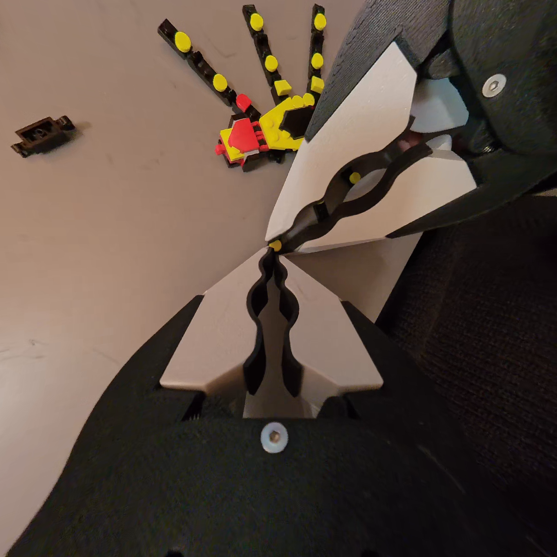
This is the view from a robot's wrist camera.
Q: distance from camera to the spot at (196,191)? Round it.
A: Somewhere near 14 centimeters.
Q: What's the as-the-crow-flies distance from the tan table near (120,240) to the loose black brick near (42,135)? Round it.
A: Around 6 centimeters, point to point.
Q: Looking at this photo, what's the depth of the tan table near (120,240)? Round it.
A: Roughly 13 centimeters from the viewpoint.
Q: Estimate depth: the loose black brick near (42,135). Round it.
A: Around 11 centimeters.
